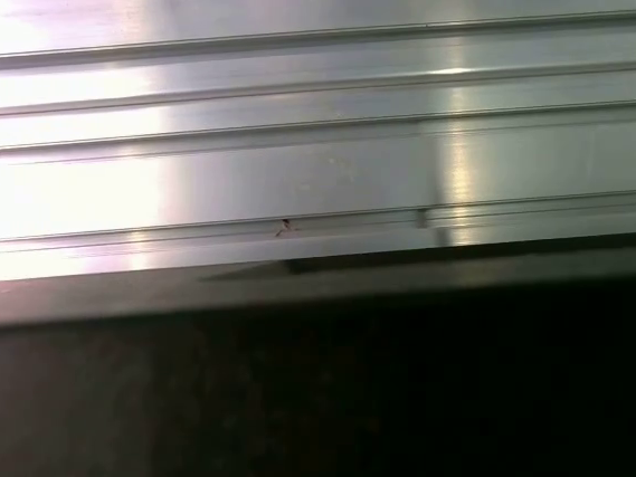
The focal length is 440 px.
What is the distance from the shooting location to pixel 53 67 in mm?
192

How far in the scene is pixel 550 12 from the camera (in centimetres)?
19.4

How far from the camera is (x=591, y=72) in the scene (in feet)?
0.648

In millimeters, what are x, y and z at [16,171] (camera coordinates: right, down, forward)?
(-135, -30, 197)

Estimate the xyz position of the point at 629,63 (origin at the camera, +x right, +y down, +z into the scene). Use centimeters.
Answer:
(14.0, -7.9, 19.7)

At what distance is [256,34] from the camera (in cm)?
19.2

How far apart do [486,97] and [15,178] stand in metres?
0.214

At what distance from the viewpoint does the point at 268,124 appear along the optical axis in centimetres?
19.5

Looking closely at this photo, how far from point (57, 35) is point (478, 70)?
7.24 inches

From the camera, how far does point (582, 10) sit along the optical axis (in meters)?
0.193

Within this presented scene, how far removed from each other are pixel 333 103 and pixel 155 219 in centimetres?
9.5

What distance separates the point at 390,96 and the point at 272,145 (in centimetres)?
5.7

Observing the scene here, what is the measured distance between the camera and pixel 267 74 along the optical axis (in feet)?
0.633

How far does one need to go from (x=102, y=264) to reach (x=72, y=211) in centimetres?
2.7

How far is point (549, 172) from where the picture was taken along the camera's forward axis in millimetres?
203

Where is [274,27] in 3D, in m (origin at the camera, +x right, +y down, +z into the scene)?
(-0.019, -0.091, 0.192)

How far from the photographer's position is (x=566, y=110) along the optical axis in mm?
202

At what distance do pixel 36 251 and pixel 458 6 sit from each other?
219 millimetres
